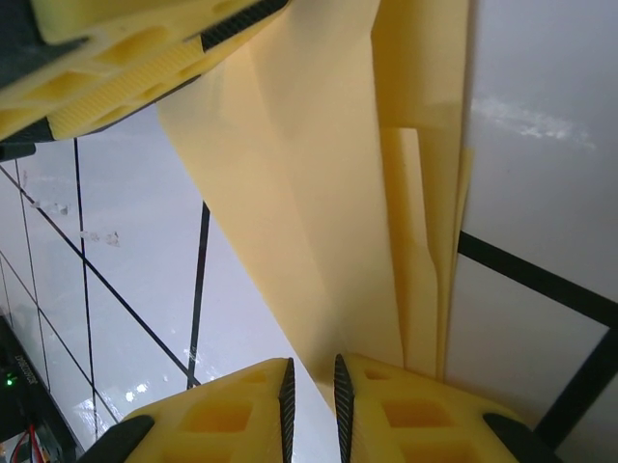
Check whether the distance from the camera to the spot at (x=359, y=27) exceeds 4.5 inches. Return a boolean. False
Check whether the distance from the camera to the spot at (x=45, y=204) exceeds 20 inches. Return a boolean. False
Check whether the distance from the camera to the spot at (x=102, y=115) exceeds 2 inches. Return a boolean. True
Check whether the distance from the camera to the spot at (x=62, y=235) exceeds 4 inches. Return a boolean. True
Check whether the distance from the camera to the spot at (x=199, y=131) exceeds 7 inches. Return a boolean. False
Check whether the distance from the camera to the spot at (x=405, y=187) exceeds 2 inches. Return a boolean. True
